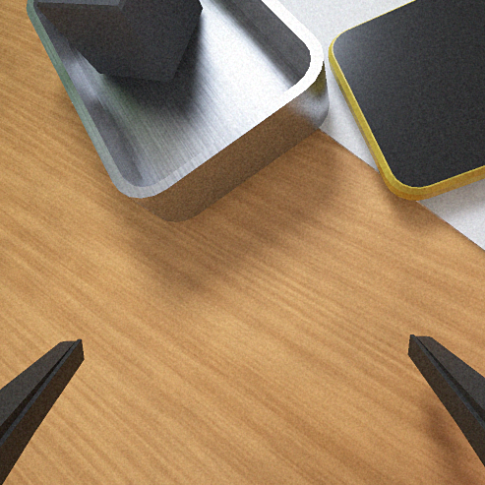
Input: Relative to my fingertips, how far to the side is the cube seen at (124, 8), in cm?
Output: Around 4.3 centimeters to the left.
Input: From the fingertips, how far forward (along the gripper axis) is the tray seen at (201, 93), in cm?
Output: 7.9 centimeters more.
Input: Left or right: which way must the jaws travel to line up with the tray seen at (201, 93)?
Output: Left, that's it.
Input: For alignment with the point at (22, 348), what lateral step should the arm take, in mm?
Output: Best guess: 90 millimeters to the left.
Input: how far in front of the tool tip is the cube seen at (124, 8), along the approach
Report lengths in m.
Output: Looks like 0.056 meters.
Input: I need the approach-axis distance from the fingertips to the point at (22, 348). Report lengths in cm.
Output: Looks like 4.3 centimeters.
